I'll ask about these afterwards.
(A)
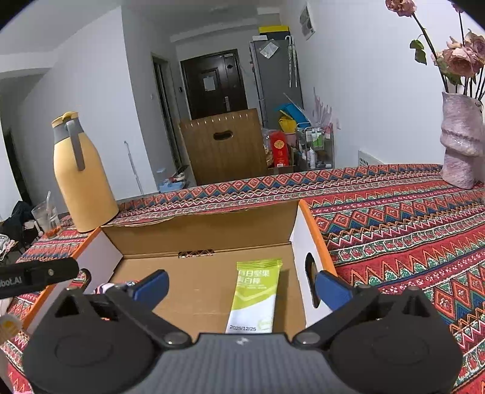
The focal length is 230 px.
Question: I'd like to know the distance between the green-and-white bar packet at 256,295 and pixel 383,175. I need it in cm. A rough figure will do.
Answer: About 47 centimeters.

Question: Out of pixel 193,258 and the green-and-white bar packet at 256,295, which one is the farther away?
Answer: Pixel 193,258.

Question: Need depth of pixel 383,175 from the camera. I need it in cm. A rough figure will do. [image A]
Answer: About 49 centimeters.

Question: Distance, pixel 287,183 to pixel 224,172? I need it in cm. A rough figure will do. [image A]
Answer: About 62 centimeters.

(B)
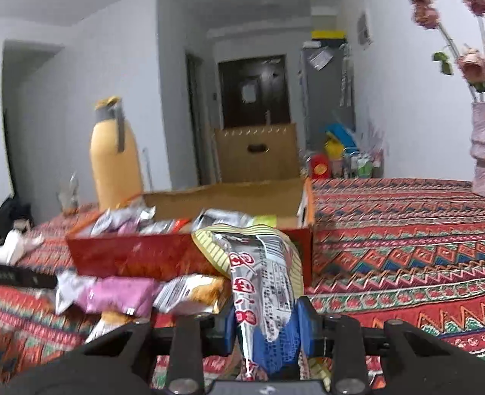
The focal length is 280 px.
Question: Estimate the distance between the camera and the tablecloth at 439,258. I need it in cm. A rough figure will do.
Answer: About 29 centimeters.

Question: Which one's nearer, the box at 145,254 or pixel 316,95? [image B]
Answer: The box at 145,254.

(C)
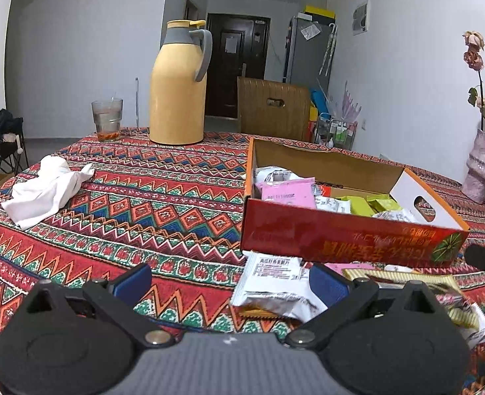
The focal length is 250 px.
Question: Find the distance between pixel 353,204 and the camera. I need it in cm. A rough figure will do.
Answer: About 36 centimeters.

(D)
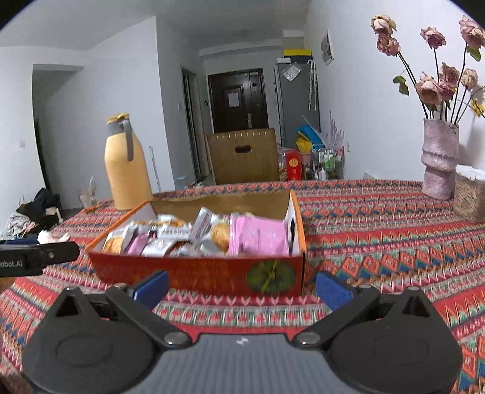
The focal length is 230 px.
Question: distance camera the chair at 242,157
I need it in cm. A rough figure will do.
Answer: About 122 centimeters.

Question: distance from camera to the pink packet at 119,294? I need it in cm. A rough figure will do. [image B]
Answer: About 26 centimeters.

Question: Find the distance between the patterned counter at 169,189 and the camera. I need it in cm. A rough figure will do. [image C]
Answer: About 37 centimeters.

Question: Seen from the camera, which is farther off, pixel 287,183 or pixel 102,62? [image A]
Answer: Pixel 102,62.

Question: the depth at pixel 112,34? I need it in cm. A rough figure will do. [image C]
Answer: About 208 centimeters.

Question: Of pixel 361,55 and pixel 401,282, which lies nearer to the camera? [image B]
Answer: Pixel 401,282.

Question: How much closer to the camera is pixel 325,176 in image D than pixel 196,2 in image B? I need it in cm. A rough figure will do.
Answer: 114 centimeters.

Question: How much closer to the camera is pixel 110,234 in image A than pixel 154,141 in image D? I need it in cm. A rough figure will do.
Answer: 233 centimeters.

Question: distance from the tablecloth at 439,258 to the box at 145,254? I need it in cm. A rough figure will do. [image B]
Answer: About 36 centimeters.

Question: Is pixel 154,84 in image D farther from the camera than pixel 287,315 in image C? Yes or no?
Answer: Yes.

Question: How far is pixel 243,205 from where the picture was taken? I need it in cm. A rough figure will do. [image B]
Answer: About 51 centimeters.

